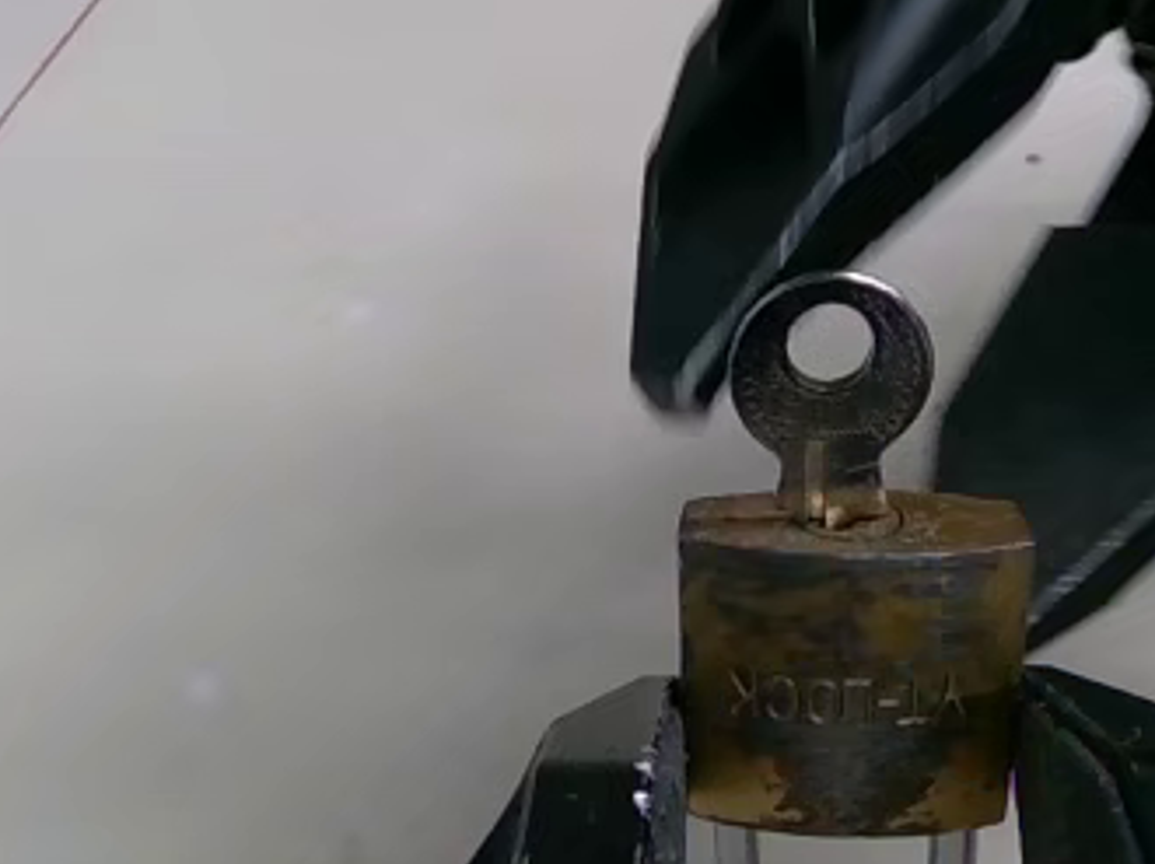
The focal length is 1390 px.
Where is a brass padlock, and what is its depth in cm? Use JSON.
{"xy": [852, 655], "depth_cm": 9.3}
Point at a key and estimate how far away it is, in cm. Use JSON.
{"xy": [827, 390], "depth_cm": 9.4}
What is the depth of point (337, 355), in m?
0.254
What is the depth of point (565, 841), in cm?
7.3
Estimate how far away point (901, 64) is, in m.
0.088
